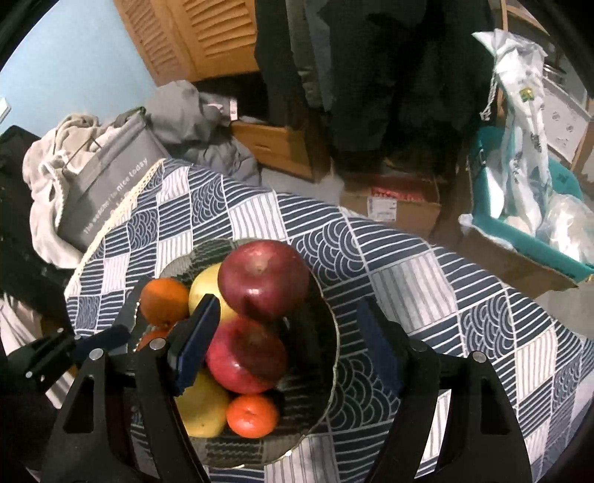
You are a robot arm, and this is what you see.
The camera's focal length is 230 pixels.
The fruit @ (264, 275) measures 3 inches across.
distance from the fruit @ (264, 275) to the smaller orange @ (252, 416) is roughly 5 inches
